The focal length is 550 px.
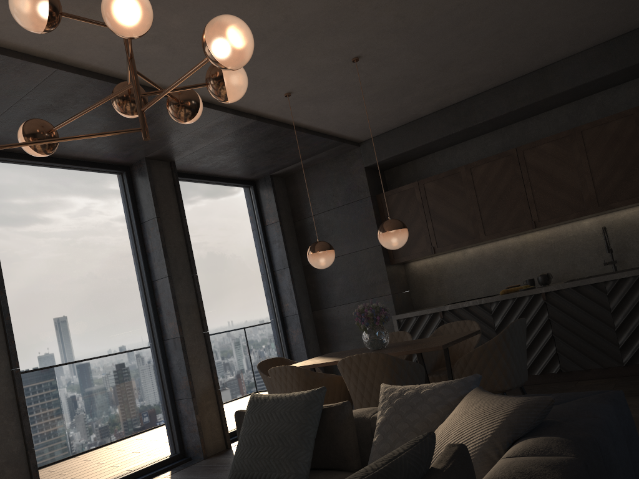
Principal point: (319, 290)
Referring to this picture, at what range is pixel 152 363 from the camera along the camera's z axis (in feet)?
17.7

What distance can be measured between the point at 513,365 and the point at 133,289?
3588mm

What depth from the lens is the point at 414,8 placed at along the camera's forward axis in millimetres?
3768

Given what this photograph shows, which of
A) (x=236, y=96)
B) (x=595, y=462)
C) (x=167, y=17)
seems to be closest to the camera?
(x=595, y=462)

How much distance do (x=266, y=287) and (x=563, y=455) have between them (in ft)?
18.2

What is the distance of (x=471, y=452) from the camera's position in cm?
192

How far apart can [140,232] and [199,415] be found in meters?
1.91

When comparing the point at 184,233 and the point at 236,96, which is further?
the point at 184,233

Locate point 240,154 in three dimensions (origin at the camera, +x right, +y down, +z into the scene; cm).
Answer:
(-85, -146, 595)

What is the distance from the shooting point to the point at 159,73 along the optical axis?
3.94 meters

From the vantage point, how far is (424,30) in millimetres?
4112

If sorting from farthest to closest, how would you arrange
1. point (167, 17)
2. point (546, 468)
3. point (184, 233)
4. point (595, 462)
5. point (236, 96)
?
point (184, 233) > point (167, 17) > point (236, 96) > point (595, 462) > point (546, 468)

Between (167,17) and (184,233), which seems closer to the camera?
(167,17)

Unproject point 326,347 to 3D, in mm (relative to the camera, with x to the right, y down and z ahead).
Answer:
(85, 737, 7113)

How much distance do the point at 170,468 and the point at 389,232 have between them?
9.96 feet

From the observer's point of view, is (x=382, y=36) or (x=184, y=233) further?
(x=184, y=233)

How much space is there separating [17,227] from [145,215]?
1219mm

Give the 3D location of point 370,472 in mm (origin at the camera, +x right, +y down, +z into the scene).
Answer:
(115, 414, 1250)

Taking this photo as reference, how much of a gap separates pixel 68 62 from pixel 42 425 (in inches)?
109

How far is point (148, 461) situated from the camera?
5.14 metres

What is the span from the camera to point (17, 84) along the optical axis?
11.8 ft

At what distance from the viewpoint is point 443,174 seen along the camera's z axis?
6172 millimetres

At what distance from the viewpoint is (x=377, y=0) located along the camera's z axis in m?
3.57
